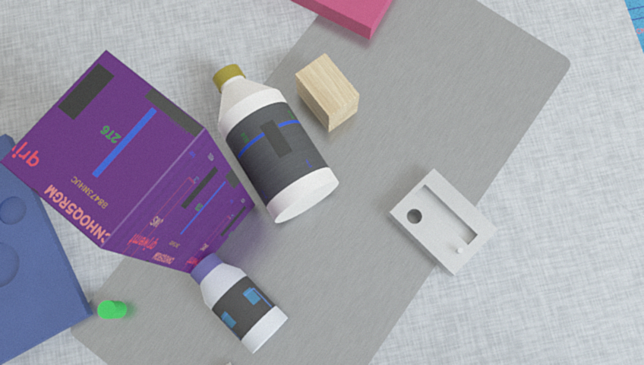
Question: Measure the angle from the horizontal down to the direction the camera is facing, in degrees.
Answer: 77

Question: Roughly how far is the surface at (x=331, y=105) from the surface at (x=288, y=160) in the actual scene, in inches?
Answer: 2.9

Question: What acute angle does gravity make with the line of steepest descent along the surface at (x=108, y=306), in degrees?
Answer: 90

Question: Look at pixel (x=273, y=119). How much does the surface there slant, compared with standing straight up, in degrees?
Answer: 71

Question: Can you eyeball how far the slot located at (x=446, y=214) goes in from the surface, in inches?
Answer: 0.4

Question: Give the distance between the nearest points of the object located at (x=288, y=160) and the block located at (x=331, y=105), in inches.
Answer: 0.8

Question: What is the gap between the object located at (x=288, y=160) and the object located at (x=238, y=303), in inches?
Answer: 2.1

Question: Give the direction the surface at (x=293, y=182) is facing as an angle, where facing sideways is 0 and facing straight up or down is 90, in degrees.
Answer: 85

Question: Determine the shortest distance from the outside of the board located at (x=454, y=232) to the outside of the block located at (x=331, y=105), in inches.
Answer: 3.8

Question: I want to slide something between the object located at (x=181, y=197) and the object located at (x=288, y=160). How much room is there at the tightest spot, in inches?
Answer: 0.3

